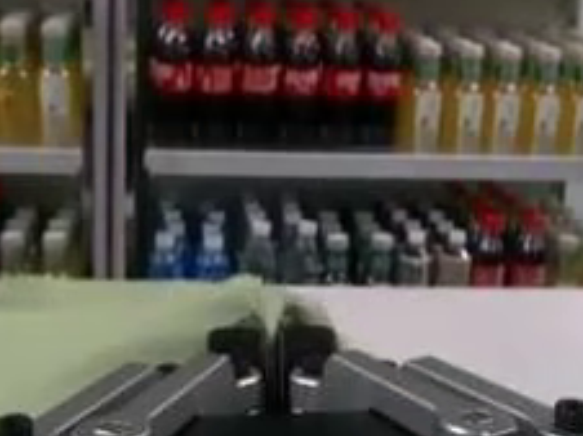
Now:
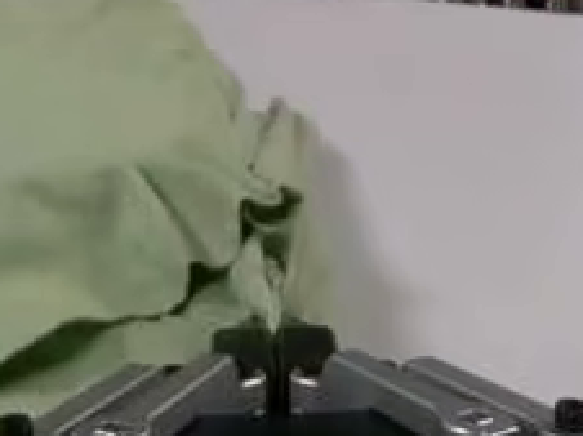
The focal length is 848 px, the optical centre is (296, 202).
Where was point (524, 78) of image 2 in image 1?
[528, 368]
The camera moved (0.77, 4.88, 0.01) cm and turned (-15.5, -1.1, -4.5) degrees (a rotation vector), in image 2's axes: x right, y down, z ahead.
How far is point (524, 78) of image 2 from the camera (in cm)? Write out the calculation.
Same point in image 1: (528, 368)
Lens distortion: small
Corrected for the turn = (528, 368) rotated by (15.5, 1.1, 4.5) degrees = (537, 155)
Disparity in y = 155 - 78 = 77 px
Pixels from centre = 155 - 202 = -47 px
Depth = (focal length × move down - pixels from centre × move ahead) / disparity = (848 × 4.88 - (-47) × 0.01) / 77 = (4138.24 - (-0.47)) / 77 = 4138.71 / 77 = 53.7 cm
